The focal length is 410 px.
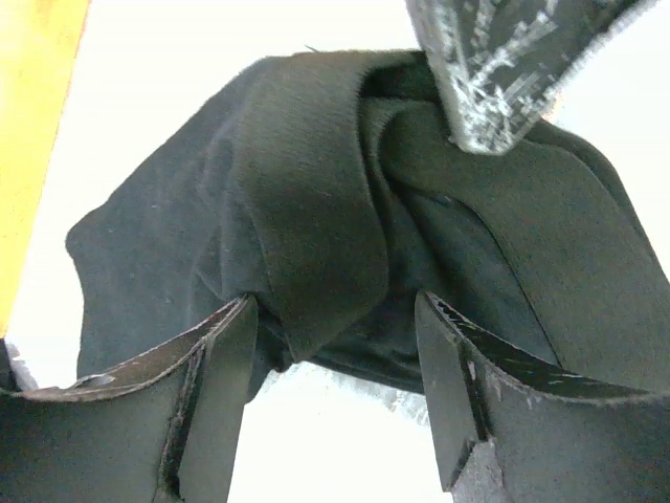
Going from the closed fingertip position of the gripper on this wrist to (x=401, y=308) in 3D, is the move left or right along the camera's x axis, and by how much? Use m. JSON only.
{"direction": "right", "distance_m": 0.024}

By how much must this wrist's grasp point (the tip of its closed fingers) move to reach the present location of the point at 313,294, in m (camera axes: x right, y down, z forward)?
(-0.007, -0.005, -0.016)

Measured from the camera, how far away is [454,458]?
0.316 feet

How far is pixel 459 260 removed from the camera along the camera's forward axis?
0.136 metres

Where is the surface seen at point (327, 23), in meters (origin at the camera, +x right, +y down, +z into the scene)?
(-0.006, -0.105, 0.187)

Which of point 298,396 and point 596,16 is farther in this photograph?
point 298,396

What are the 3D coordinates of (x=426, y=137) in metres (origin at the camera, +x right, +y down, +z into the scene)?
(0.025, -0.034, 0.120)

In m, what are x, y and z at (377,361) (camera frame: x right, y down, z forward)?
(0.014, 0.043, 0.163)

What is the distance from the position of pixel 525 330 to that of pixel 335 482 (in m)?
0.111

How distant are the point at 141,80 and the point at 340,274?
0.185 metres

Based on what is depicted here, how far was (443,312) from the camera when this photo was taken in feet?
0.398

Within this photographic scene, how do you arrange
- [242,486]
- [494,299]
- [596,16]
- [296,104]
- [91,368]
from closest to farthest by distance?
1. [596,16]
2. [296,104]
3. [494,299]
4. [242,486]
5. [91,368]

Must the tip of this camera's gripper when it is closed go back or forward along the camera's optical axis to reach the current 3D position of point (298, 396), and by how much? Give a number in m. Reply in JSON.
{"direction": "forward", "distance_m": 0.041}

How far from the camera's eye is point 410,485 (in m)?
0.169

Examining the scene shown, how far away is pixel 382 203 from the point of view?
0.126m

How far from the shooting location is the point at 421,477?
0.549 feet

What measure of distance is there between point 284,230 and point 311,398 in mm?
98

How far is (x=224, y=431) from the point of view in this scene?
0.104 m

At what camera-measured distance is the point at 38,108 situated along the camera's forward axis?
0.247m

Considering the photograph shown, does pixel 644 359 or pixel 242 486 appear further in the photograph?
pixel 242 486

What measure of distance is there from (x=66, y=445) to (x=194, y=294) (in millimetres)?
131

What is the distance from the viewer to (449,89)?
0.074 metres

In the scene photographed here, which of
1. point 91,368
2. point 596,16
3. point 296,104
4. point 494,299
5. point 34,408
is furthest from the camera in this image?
point 91,368

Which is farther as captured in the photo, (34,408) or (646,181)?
(646,181)

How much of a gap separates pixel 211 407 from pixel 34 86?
25.0 centimetres

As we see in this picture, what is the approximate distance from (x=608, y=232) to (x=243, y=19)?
19.0 centimetres

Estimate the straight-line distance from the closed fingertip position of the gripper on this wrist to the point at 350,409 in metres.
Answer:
0.059
